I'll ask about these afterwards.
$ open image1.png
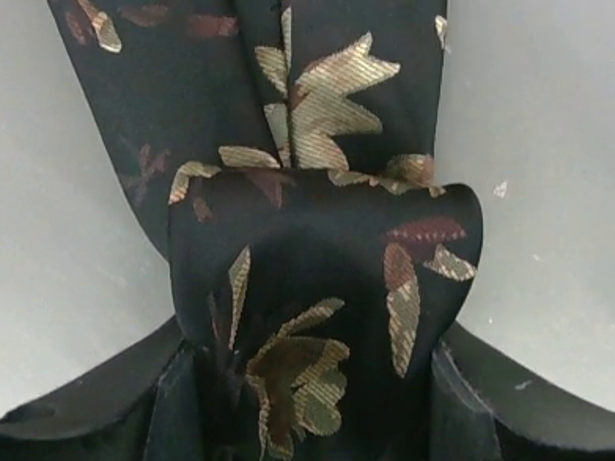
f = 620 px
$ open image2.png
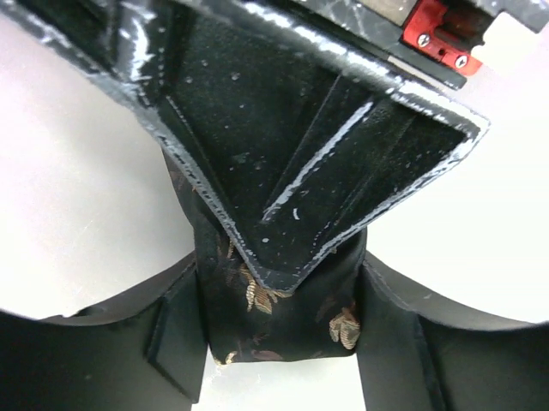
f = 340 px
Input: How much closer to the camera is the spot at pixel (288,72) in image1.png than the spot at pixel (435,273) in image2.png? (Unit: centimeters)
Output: 3.7 cm
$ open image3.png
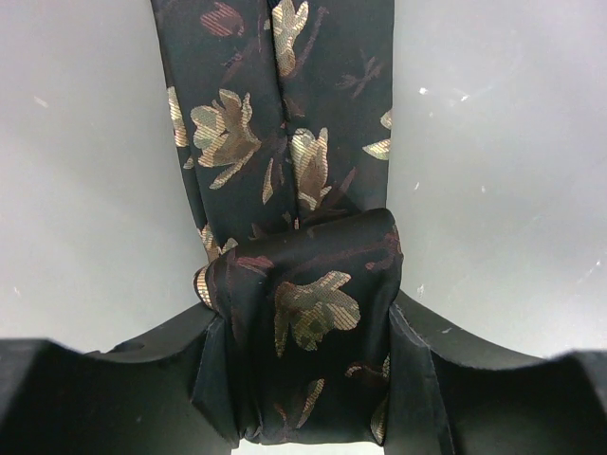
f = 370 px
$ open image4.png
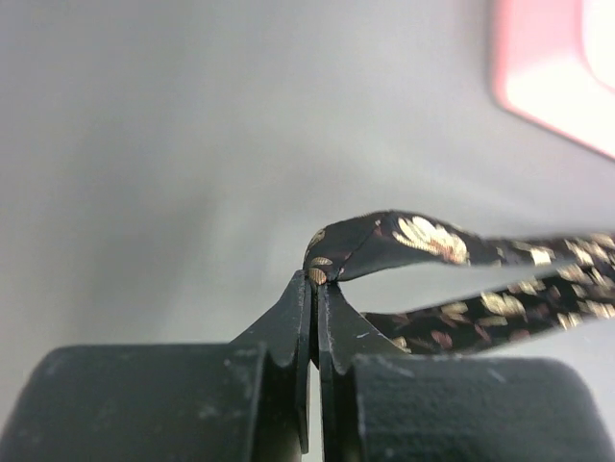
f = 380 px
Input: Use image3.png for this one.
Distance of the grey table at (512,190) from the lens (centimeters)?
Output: 14.0 cm
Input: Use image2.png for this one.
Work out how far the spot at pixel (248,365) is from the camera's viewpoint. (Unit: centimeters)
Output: 16.0 cm
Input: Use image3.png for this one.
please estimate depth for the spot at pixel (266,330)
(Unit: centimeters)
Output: 10.1 cm
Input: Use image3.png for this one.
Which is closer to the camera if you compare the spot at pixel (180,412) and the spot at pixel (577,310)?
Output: The spot at pixel (180,412)
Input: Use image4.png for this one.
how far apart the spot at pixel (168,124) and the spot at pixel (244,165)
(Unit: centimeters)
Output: 4.4 cm
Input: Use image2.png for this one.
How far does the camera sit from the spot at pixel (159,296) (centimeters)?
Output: 8.6 cm
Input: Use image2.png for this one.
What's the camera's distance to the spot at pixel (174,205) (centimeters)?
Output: 15.2 cm
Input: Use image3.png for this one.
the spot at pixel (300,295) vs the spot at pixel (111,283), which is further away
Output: The spot at pixel (111,283)
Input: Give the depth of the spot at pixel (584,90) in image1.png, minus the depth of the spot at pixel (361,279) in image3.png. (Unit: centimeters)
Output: 2.8 cm
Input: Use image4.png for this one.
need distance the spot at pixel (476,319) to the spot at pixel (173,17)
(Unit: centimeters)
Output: 27.8 cm
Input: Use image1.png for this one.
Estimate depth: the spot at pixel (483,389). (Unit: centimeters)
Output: 8.1 cm
